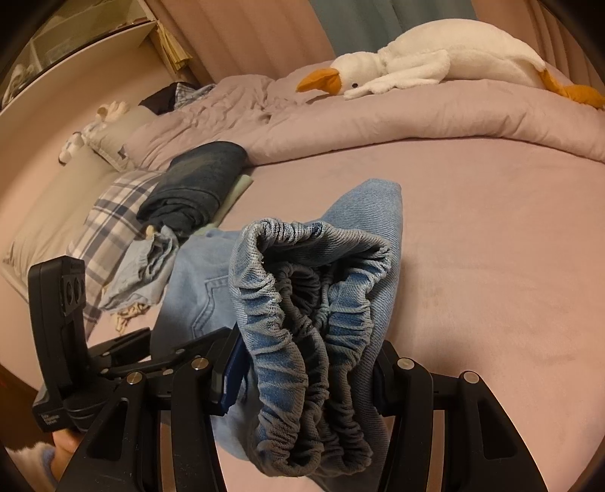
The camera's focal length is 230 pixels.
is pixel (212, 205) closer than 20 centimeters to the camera No.
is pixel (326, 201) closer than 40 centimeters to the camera Yes.
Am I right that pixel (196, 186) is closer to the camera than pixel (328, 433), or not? No.
